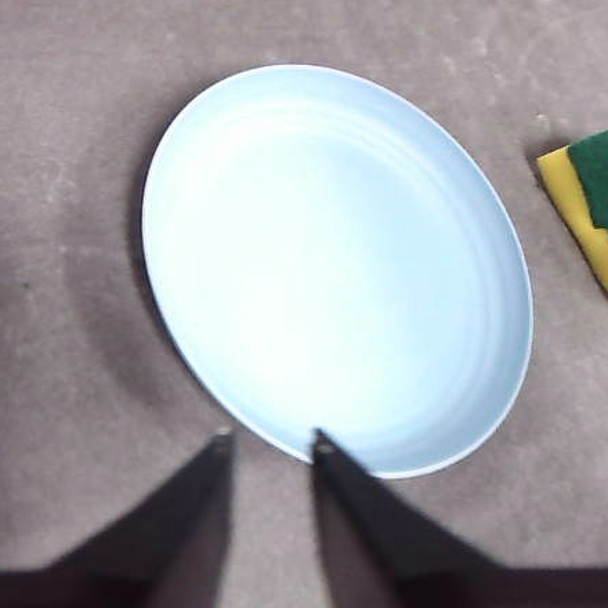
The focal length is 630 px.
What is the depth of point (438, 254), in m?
0.335
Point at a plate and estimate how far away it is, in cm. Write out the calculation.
Location: (340, 281)
Edge pixels: (180, 114), (494, 429)
Size in the image = √((494 − 180)² + (429 − 114)²) = 445 px
Real size ≈ 19.8 cm
Depth = focal length × real size ÷ size in the image = 630 × 19.8 ÷ 445 = 28.0 cm
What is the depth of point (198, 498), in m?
0.098
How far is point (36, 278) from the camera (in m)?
0.253
